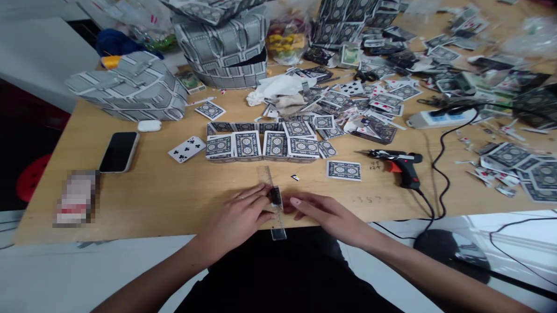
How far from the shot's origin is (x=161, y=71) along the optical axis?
0.32 metres

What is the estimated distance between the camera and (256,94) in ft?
1.30

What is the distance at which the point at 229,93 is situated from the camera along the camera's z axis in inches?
17.29

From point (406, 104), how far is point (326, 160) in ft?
1.10

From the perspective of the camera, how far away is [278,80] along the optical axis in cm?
41.8

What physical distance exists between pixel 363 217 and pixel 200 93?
619 millimetres

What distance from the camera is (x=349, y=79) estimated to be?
19.43 inches

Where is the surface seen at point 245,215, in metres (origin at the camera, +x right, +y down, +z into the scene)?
(-0.057, 0.131, 0.238)

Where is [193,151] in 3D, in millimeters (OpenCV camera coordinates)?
(-224, -18, 354)

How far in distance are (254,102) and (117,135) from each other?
0.55m

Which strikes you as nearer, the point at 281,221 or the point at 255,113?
the point at 281,221

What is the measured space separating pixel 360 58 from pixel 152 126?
2.354 feet

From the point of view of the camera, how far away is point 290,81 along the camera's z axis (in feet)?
1.37

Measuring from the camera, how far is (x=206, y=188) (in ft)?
1.06

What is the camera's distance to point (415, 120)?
1.434 feet

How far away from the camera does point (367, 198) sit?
35.7 cm

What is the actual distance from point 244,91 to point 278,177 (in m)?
0.36

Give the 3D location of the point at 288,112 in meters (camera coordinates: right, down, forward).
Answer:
(0.024, -0.158, 0.402)

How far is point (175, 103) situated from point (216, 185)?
11.95 inches
